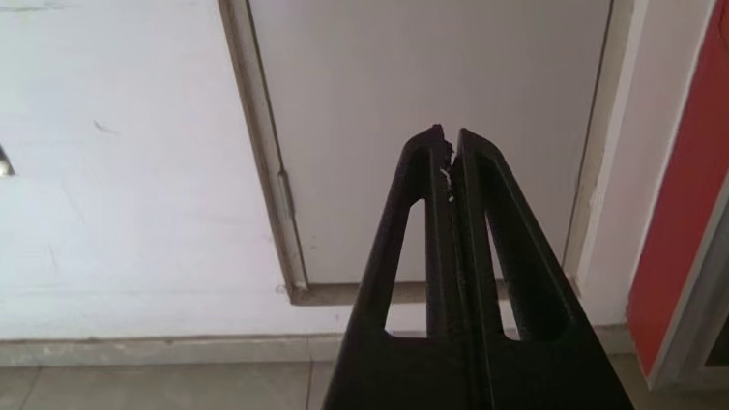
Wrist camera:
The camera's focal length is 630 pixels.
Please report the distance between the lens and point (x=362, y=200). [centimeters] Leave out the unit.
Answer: 112.0
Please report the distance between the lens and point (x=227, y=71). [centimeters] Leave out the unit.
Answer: 91.6
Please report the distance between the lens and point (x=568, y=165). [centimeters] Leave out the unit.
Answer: 104.4
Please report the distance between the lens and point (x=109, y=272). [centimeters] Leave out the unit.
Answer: 123.6
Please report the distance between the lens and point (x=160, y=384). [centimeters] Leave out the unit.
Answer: 137.2
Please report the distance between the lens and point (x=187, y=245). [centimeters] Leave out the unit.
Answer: 117.4
